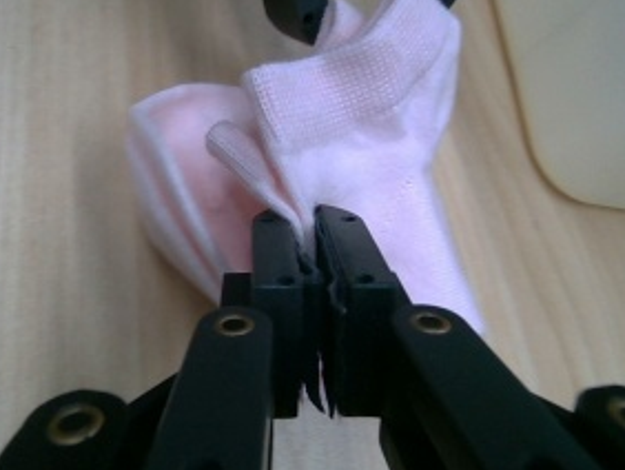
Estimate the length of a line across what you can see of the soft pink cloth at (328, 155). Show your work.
Actual size: about 6.5 cm
Edges: (135, 170), (436, 147)
Size in the image = sqrt((436 - 135)^2 + (170 - 147)^2) = 302 px
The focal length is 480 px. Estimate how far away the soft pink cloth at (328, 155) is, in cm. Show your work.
Depth = focal length * actual size / size in the image = 480 * 6.5 / 302 = 10.3 cm
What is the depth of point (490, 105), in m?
0.201
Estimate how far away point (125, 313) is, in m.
0.120
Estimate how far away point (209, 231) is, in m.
0.094
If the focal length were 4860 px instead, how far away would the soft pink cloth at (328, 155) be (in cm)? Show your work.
Depth = focal length * actual size / size in the image = 4860 * 6.5 / 302 = 104.6 cm
